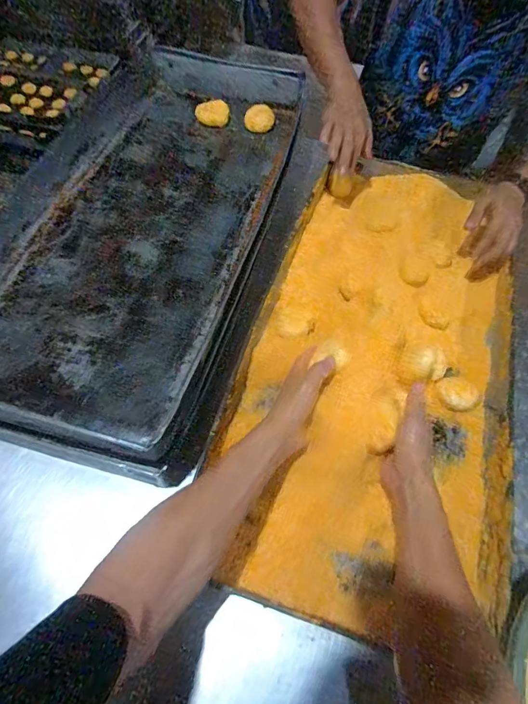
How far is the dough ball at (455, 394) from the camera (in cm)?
57.1
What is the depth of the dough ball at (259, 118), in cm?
80.3
